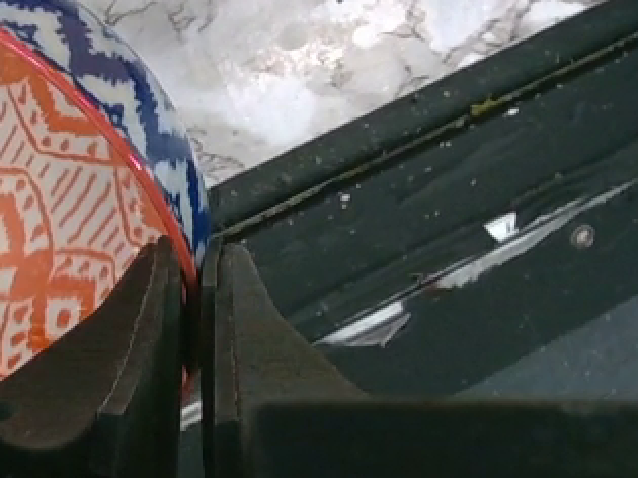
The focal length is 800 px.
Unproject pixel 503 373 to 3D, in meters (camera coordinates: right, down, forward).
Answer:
(0.090, 0.066, 0.414)

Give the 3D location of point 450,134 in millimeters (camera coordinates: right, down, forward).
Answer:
(59, -48, 368)

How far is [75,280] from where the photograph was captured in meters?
0.181

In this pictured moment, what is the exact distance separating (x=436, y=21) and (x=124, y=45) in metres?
0.236

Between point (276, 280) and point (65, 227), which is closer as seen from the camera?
point (65, 227)

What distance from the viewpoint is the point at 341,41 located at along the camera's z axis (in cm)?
33.2

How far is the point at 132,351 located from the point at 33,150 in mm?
100

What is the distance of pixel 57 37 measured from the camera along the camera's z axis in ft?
0.375

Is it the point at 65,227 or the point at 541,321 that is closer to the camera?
the point at 65,227

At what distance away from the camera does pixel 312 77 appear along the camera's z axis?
33.3 cm

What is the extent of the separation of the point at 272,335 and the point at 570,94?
1.042 feet

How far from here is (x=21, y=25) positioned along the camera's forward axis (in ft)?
0.360

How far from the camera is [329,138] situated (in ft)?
1.142

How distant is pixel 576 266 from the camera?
0.408m

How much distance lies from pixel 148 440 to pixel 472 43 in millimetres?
301

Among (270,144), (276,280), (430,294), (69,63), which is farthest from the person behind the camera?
(430,294)

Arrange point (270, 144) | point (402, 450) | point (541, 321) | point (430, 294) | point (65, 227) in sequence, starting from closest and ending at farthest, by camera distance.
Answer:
point (402, 450) < point (65, 227) < point (270, 144) < point (430, 294) < point (541, 321)

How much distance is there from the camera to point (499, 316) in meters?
0.402

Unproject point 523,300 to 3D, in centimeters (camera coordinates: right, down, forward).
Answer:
(9.8, 2.9, 40.4)

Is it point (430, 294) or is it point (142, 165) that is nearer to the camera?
point (142, 165)

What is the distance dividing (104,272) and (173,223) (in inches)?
2.52

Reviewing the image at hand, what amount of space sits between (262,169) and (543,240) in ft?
0.479

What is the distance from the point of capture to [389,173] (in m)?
0.361
